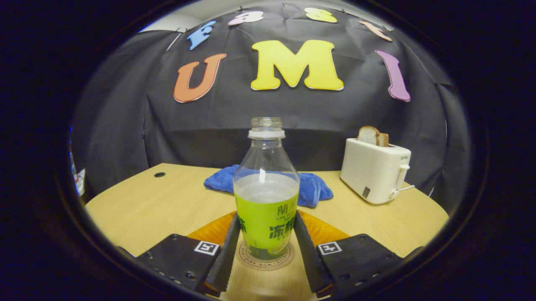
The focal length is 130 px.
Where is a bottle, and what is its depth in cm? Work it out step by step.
Position in the image: (266, 177)
Edge pixels: (233, 188), (298, 188)
Span in pixels = 298 - 233 = 65 px
Actual span ~ 5.4 cm
Depth = focal length * actual span / span in pixels = 130 * 5.4 / 65 = 10.8 cm
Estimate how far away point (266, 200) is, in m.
0.09
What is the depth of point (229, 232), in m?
0.09
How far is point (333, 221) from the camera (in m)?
0.22
